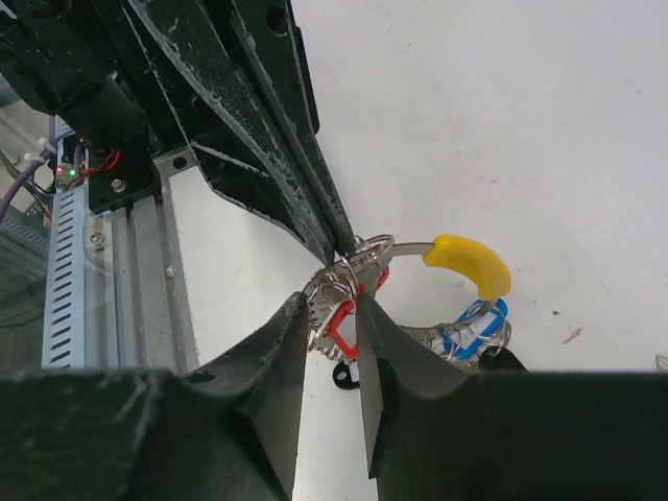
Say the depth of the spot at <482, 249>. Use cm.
18.4 cm

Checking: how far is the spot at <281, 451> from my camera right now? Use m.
0.076 m

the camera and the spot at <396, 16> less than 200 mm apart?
no

